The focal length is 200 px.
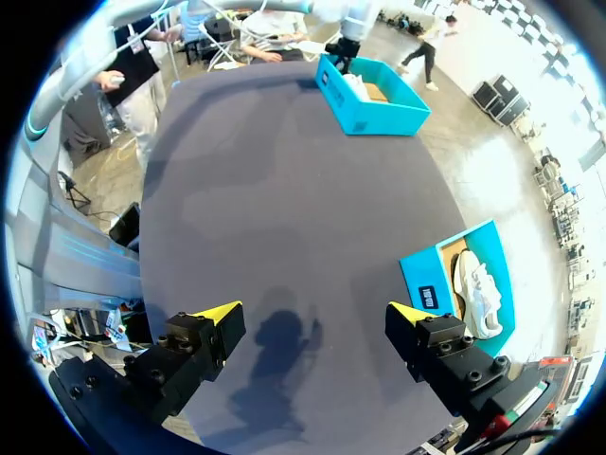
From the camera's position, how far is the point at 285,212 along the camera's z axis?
0.460 m

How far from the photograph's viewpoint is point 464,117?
245.0 cm

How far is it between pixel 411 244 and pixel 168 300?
2.051 ft

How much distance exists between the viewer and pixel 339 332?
0.395 meters

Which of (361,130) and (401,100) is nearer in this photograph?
(361,130)

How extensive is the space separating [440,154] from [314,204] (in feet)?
7.042

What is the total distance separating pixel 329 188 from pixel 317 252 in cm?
17.0

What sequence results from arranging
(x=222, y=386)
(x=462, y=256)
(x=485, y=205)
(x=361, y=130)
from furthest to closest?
(x=485, y=205)
(x=361, y=130)
(x=462, y=256)
(x=222, y=386)

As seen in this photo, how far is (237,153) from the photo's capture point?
0.490 metres

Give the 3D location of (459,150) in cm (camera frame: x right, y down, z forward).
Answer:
(191.5, -110.5, 198.9)

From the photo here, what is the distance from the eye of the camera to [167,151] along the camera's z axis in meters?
0.457

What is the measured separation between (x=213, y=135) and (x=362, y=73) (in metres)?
0.679

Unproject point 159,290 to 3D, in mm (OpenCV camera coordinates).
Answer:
(-369, 135, 347)

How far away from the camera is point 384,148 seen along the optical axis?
0.585m

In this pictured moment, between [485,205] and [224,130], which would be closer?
[224,130]

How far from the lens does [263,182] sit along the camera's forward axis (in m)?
0.474

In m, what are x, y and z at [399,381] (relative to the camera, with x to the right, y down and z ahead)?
(0.210, 0.378, 0.371)

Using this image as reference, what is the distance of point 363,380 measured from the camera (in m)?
0.364

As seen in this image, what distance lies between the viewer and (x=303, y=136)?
0.543m

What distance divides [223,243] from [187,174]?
23.4cm

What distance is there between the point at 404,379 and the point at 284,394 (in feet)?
0.993

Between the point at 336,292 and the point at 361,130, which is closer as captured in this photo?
the point at 336,292

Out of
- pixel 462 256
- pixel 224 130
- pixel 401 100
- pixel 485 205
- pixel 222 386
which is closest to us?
pixel 222 386
